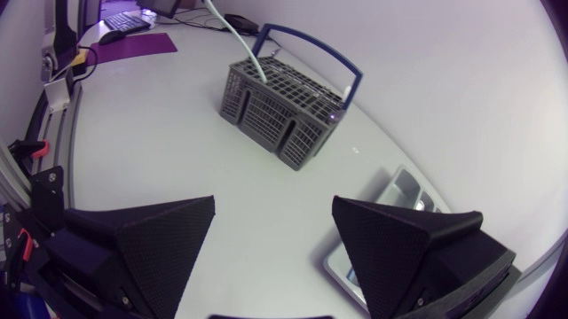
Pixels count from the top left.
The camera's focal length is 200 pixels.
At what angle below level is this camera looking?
43 degrees
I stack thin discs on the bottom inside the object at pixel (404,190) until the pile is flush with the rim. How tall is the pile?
2.1 inches
